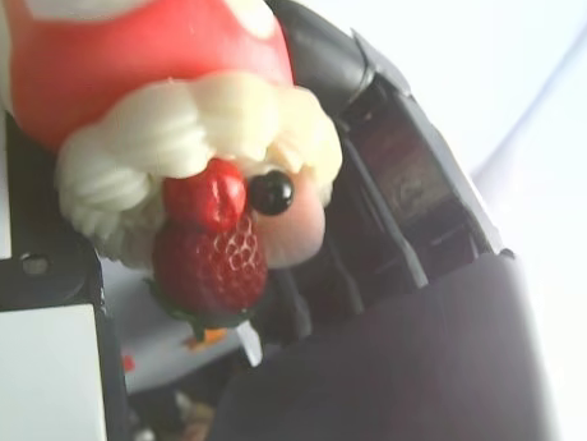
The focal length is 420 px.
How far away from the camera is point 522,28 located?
0.209 metres

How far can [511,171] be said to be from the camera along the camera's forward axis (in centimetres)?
39.4

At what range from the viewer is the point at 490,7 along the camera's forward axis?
0.180 metres

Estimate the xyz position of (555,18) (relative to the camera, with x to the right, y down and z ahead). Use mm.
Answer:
(134, -103, 217)

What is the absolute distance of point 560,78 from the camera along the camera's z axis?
0.940 feet

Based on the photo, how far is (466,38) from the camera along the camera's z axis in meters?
0.192

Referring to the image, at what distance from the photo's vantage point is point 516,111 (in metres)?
0.317

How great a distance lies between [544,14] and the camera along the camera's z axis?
208 mm

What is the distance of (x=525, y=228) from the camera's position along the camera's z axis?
423 mm

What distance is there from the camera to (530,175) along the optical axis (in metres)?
0.375
